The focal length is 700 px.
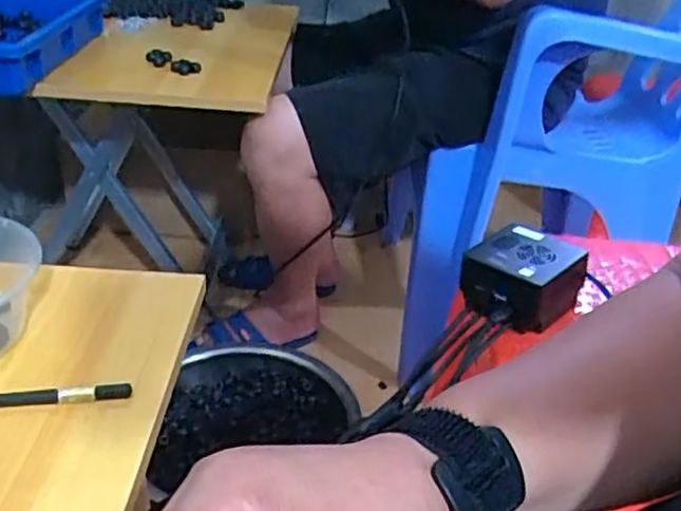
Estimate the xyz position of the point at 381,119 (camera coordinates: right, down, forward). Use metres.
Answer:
(0.054, -0.179, 0.928)

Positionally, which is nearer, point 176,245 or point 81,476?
point 81,476

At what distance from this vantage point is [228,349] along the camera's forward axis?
41.52 inches

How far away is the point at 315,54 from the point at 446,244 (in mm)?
347

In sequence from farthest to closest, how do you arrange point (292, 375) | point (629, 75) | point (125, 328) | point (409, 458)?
1. point (629, 75)
2. point (292, 375)
3. point (125, 328)
4. point (409, 458)

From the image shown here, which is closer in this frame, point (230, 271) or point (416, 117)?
point (416, 117)

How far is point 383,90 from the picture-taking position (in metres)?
0.902

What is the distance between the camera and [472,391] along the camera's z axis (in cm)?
27.9

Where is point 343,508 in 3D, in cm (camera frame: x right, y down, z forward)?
(0.1, 7.6, 21.1)

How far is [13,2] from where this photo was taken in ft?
2.966

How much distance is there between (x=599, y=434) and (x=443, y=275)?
81.3cm

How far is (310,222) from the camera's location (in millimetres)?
983

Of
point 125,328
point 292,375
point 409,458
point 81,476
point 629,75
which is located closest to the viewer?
point 409,458

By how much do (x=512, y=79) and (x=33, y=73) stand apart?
0.575m

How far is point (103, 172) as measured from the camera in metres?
1.071

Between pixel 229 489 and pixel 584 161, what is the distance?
3.029 feet

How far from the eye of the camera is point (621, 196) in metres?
1.074

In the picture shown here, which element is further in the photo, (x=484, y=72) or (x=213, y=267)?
(x=213, y=267)

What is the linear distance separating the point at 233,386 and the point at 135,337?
55.6 cm

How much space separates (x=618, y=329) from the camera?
1.024 feet

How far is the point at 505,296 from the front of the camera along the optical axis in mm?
537

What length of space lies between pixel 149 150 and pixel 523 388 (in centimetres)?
100.4

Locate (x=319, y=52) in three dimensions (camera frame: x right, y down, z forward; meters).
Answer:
(-0.032, -0.306, 1.063)
